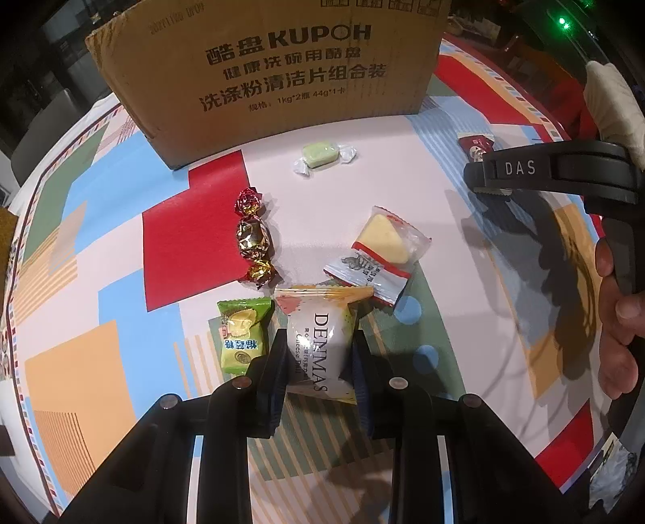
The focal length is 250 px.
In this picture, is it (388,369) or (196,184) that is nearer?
(388,369)

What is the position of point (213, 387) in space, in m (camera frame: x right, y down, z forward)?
(-0.064, 0.068, 0.129)

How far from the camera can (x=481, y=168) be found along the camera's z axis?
5.32 inches

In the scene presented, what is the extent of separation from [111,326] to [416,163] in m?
0.27

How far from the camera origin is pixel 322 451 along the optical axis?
116 millimetres

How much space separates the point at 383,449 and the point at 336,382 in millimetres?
67

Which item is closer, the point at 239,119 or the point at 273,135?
the point at 239,119

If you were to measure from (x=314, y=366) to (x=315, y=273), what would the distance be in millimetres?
63

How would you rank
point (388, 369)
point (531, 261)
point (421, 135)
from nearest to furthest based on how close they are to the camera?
point (388, 369) < point (531, 261) < point (421, 135)

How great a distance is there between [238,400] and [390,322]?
0.10m

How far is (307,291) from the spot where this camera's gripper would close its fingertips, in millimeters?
27

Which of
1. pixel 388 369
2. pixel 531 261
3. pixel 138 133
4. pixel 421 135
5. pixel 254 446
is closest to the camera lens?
pixel 388 369

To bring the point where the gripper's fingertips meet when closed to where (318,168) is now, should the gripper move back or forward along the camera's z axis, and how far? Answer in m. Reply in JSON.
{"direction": "forward", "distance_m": 0.039}

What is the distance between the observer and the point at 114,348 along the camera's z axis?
0.14 metres

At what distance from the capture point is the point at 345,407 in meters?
0.12

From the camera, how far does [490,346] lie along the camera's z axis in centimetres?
12.8

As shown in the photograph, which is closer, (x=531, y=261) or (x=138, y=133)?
(x=531, y=261)

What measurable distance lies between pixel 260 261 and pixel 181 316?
0.07 meters

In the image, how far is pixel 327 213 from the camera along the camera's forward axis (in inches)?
6.23

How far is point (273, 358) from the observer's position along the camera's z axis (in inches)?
3.48

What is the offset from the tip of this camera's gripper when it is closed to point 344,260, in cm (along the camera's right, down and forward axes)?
(1.4, -4.2, 0.8)

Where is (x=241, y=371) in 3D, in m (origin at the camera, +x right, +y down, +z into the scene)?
(-0.043, 0.054, 0.126)

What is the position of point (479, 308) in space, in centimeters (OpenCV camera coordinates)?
(10.3, 2.2, 13.5)

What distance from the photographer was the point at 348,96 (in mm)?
155

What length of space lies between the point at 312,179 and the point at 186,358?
14.7 centimetres

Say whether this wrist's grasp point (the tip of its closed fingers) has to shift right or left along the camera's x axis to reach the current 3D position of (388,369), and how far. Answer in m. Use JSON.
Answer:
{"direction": "right", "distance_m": 0.025}

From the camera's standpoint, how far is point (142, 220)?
0.542ft
